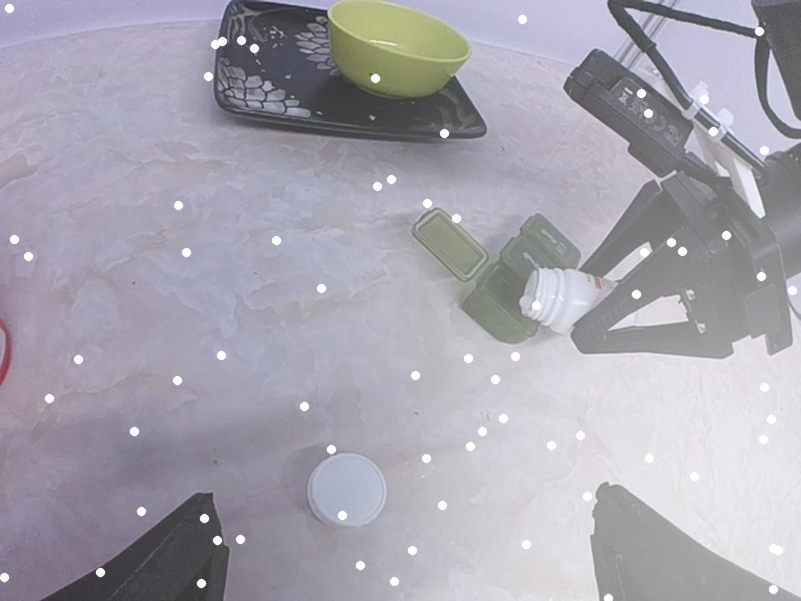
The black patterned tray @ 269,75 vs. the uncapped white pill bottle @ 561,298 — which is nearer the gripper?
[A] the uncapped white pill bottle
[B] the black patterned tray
A
